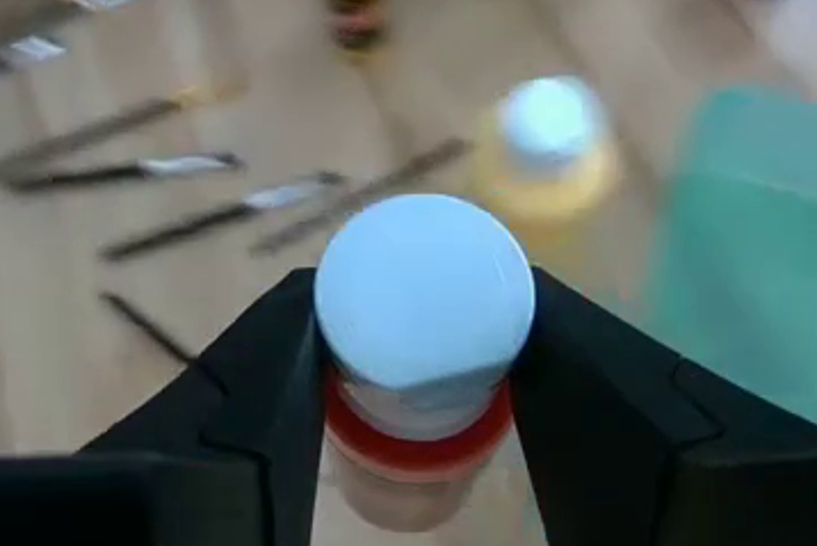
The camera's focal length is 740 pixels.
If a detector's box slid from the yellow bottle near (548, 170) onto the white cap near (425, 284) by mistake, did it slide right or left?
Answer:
Left.
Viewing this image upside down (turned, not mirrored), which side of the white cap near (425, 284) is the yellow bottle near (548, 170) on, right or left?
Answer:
Left.
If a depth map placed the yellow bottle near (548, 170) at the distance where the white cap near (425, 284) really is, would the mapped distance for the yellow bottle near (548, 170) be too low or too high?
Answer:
Too low.
